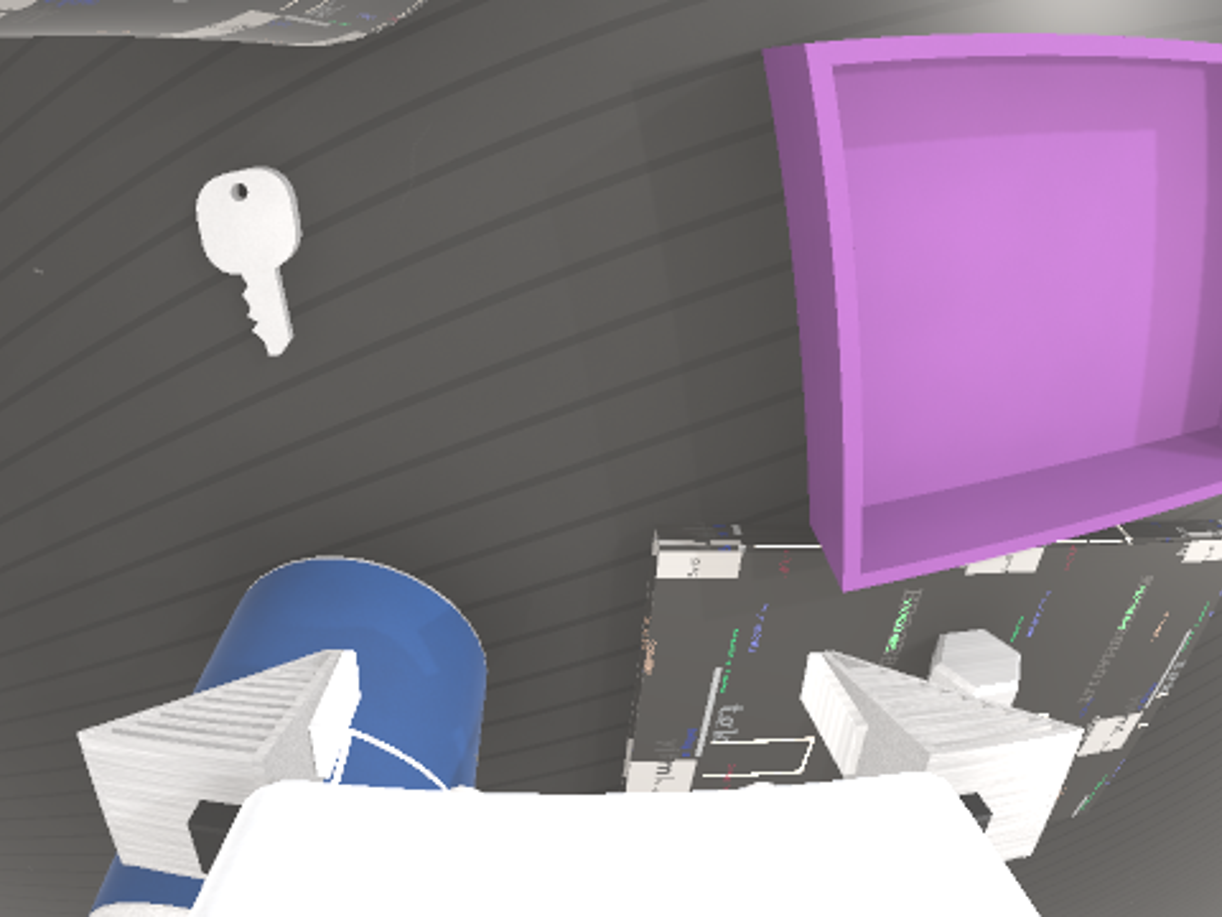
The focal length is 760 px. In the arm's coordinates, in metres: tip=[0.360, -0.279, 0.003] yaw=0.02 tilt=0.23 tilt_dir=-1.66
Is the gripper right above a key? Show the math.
Key: at (253, 243)
Spot straight below the gripper: (579, 501)
Error right in the image: about -0.072 m
Error up in the image: about 0.063 m
Image right, in the arm's axes = (cos(yaw), sin(yaw)) = (cos(0.02), sin(0.02)) = (1.000, 0.020)
Image up, in the arm's axes = (-sin(yaw), cos(yaw)) = (-0.020, 1.000)
Move = error right * image right + error up * image up = -0.072 * (1.000, 0.020) + 0.063 * (-0.020, 1.000) = (-0.073, 0.062) m
New position = tip + move = (0.360, -0.279) + (-0.073, 0.062) = (0.287, -0.217) m
Distance to move = sqrt((-0.073)^2 + 0.062^2) = 0.096 m
Lined up (within 0.02 m)? 0.096 >= 0.02, so no
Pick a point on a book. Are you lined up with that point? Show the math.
Book: at (787, 604)
Spot straight below the gripper: (579, 501)
Error right in the image: about 0.055 m
Error up in the image: about -0.023 m
Image right, in the arm's axes = (cos(yaw), sin(yaw)) = (cos(0.02), sin(0.02)) = (1.000, 0.020)
Image up, in the arm's axes = (-sin(yaw), cos(yaw)) = (-0.020, 1.000)
Move = error right * image right + error up * image up = 0.055 * (1.000, 0.020) + (-0.023) * (-0.020, 1.000) = (0.055, -0.022) m
New position = tip + move = (0.360, -0.279) + (0.055, -0.022) = (0.415, -0.301) m
Distance to move = sqrt(0.055^2 + (-0.022)^2) = 0.059 m
Lined up (within 0.02 m)? 0.059 >= 0.02, so no
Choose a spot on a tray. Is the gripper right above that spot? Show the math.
Tray: at (1039, 281)
Spot straight below the gripper: (579, 501)
Error right in the image: about 0.106 m
Error up in the image: about 0.064 m
Image right, in the arm's axes = (cos(yaw), sin(yaw)) = (cos(0.02), sin(0.02)) = (1.000, 0.020)
Image up, in the arm's axes = (-sin(yaw), cos(yaw)) = (-0.020, 1.000)
Move = error right * image right + error up * image up = 0.106 * (1.000, 0.020) + 0.064 * (-0.020, 1.000) = (0.105, 0.066) m
New position = tip + move = (0.360, -0.279) + (0.105, 0.066) = (0.465, -0.213) m
Distance to move = sqrt(0.105^2 + 0.066^2) = 0.124 m
Lined up (within 0.02 m)? 0.124 >= 0.02, so no
